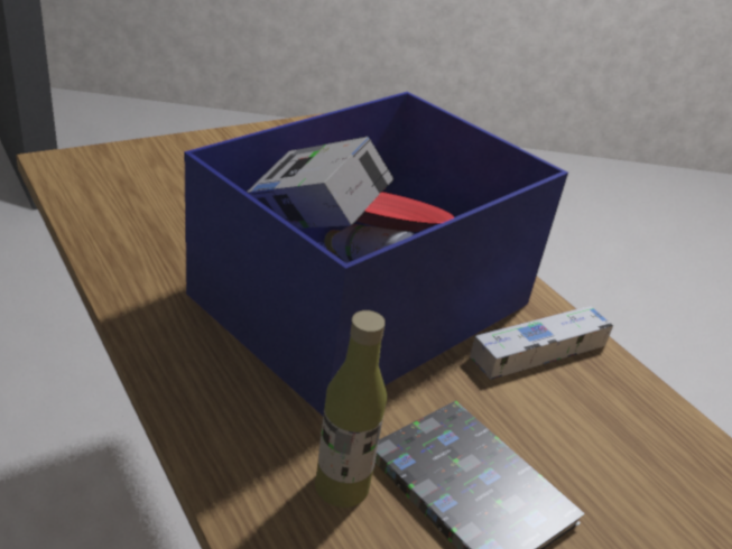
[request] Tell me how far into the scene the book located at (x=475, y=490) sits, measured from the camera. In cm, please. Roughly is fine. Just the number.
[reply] 86
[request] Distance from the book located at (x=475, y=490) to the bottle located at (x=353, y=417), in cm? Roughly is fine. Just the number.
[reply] 19
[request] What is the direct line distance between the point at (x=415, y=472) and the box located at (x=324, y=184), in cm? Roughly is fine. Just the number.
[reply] 33
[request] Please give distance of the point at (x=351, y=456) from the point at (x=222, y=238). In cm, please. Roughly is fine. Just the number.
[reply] 34
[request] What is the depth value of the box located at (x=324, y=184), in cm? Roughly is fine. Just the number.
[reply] 88
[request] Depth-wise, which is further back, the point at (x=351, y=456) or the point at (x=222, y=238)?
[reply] point at (x=222, y=238)
